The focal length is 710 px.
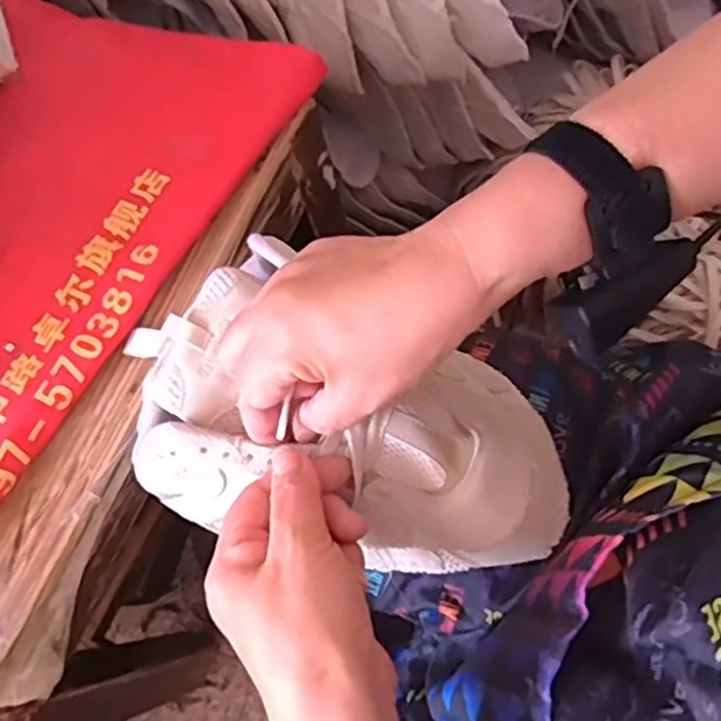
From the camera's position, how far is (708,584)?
0.24 meters

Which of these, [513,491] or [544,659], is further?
[513,491]

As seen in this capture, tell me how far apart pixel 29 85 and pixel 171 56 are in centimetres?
9.0

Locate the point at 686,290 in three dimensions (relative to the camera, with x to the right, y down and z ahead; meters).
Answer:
(0.295, -0.064, 0.625)

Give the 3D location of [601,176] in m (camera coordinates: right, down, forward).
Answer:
(0.096, -0.073, 0.275)

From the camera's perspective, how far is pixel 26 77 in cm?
45.6

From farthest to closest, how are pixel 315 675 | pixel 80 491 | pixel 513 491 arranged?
1. pixel 80 491
2. pixel 513 491
3. pixel 315 675

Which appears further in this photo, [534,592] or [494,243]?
[534,592]

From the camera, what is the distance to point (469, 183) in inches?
30.51

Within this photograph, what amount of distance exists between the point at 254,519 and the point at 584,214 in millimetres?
197

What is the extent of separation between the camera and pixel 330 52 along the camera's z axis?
1.743 ft

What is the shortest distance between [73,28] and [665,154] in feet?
1.30

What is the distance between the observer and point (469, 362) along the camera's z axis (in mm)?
419

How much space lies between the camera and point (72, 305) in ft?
1.34

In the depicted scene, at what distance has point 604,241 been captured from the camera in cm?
28.8

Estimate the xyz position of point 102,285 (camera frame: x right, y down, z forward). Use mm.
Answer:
(-146, -43, 406)

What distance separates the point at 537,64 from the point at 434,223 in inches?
30.37

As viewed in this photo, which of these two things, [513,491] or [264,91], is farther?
[264,91]

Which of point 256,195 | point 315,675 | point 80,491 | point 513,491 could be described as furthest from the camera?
point 256,195

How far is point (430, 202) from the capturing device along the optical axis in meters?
0.79

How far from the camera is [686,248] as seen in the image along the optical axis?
329 mm

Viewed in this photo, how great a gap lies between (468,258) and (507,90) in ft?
2.43

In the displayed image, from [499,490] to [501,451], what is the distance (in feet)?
0.07
